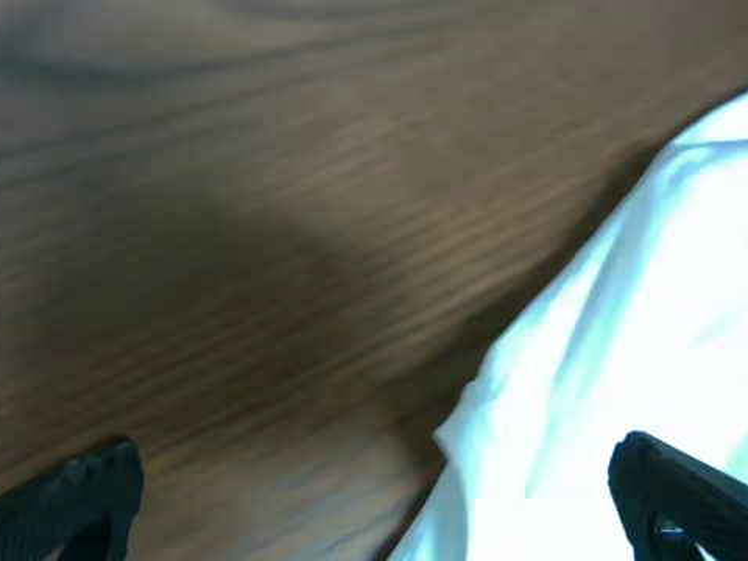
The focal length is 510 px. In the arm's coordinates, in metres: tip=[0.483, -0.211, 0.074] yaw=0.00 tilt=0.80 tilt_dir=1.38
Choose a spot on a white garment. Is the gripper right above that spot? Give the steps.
White garment: at (698, 324)
Where the gripper would land: (329, 457)
Offset right in the image ≈ 0.117 m
Offset up in the image ≈ 0.042 m
Image right, in the arm's axes = (cos(yaw), sin(yaw)) = (cos(0.00), sin(0.00)) = (1.000, 0.000)
Image up, in the arm's axes = (-sin(yaw), cos(yaw)) = (0.000, 1.000)
Move = offset right × image right + offset up × image up = 0.117 × (1.000, 0.000) + 0.042 × (0.000, 1.000) = (0.117, 0.042) m
Goal = tip + move = (0.483, -0.211) + (0.117, 0.042) = (0.600, -0.169) m
Length of the move = √(0.117² + 0.042²) = 0.124 m
Lined up (within 0.02 m)? 0.124 ≥ 0.02, so no
